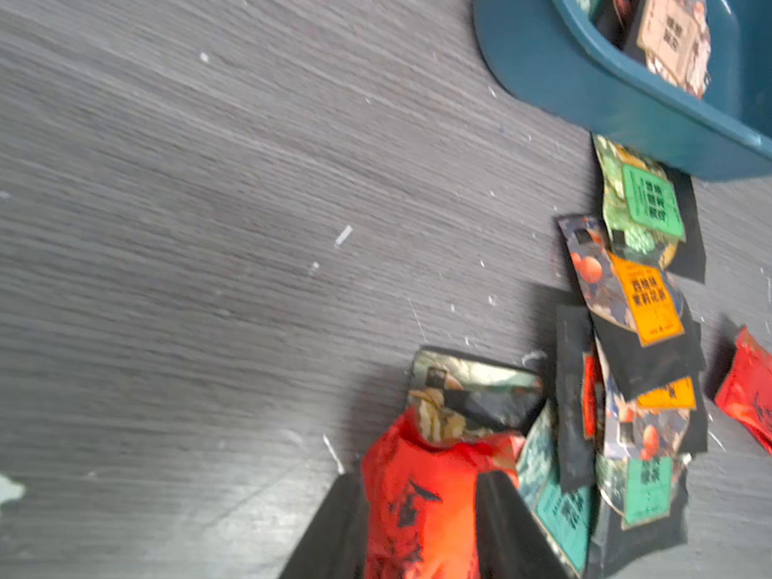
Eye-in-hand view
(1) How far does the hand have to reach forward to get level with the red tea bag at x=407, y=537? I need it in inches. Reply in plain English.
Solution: Only counting the approach direction, the red tea bag at x=407, y=537 is forward of the fingertip plane by 0.8 in.
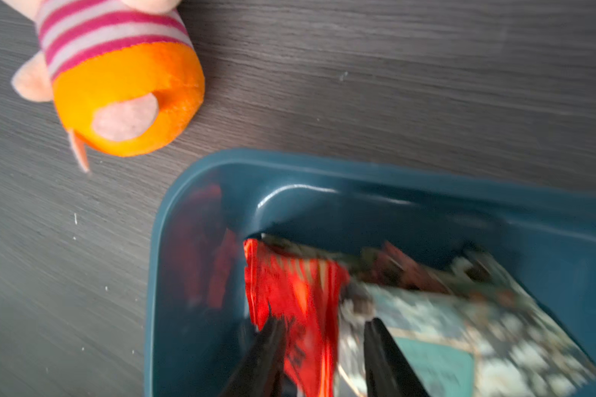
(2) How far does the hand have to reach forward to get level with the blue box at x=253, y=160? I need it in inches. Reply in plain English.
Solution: Only counting the approach direction, the blue box at x=253, y=160 is forward of the fingertip plane by 1.2 in.
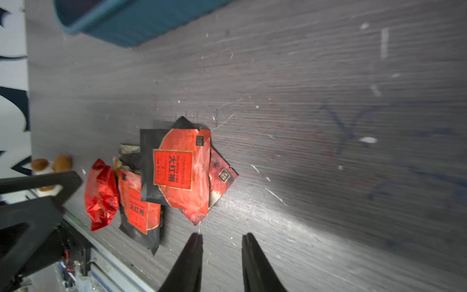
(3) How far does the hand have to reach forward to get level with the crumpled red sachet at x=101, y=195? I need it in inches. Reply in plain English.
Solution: Only counting the approach direction, the crumpled red sachet at x=101, y=195 is forward of the fingertip plane by 4.2 in.
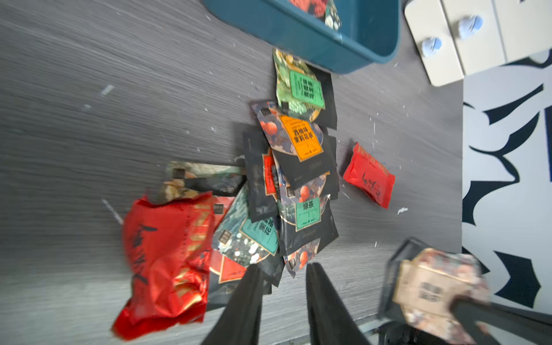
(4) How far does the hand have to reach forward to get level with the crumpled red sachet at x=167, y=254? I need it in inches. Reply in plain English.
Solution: Only counting the approach direction, the crumpled red sachet at x=167, y=254 is forward of the fingertip plane by 0.9 in.
